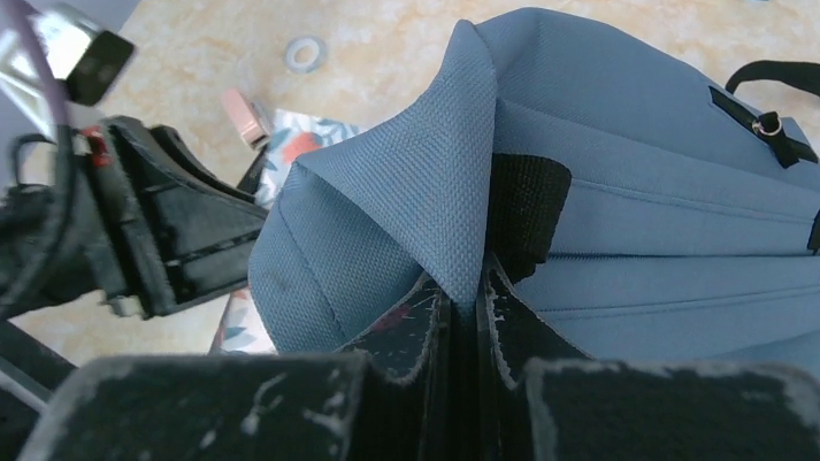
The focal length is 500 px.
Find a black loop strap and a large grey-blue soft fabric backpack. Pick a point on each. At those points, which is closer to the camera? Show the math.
Black loop strap: pixel (529, 178), depth ≈ 14.3 cm
Large grey-blue soft fabric backpack: pixel (546, 73), depth ≈ 21.9 cm
Depths: 14.3 < 21.9
Closer to the camera: black loop strap
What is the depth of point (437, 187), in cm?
11.5
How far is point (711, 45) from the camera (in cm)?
49.8
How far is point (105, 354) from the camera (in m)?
0.499
